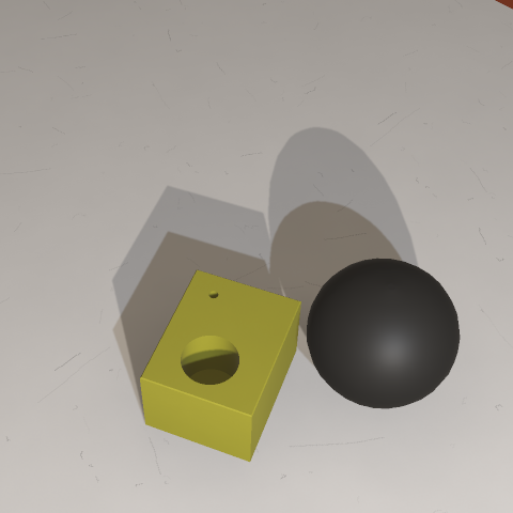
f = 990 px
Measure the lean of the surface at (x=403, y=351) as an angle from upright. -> approximately 40 deg
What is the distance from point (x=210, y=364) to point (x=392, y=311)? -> approximately 9.1 centimeters
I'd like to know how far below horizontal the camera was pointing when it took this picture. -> approximately 51 deg
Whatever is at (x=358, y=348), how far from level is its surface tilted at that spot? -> approximately 51 deg
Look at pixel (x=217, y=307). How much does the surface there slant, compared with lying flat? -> approximately 0 deg
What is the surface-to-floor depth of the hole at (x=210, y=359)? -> approximately 2.7 centimeters
